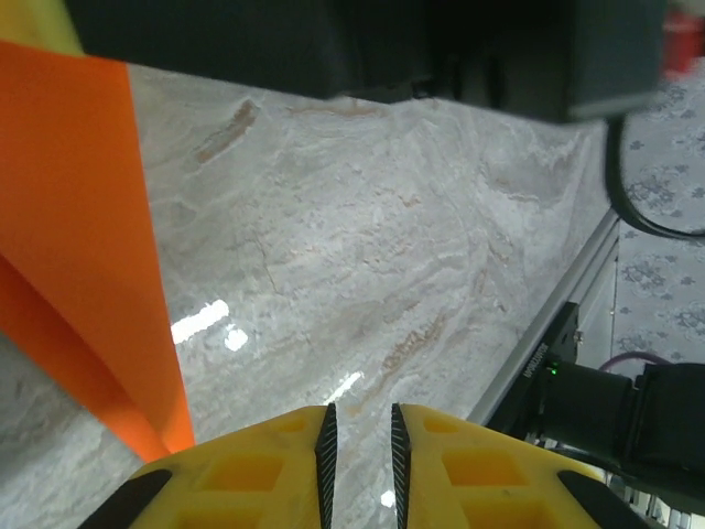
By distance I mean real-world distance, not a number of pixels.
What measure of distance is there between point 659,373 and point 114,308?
33.2cm

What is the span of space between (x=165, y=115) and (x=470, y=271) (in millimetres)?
180

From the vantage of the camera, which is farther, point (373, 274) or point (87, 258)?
point (373, 274)

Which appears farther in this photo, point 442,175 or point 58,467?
point 442,175

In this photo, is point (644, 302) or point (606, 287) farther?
point (644, 302)

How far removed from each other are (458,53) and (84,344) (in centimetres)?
9.5

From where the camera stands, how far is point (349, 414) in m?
0.17

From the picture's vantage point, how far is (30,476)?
91mm

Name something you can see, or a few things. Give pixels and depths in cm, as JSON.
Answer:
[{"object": "rail", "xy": [535, 336], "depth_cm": 34.7}, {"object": "paper", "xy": [77, 220], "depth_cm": 9.0}]

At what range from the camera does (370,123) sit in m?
0.16

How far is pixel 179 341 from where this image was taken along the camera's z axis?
0.11 metres

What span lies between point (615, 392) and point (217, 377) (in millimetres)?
291

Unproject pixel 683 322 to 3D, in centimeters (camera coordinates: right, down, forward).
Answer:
(42.7, 7.5, 56.0)

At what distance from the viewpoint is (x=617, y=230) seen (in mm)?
551

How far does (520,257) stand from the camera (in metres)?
0.30

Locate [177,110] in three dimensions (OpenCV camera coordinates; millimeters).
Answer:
(-44, -37, 104)

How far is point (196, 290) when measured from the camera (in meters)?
0.12

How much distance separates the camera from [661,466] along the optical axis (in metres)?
0.26
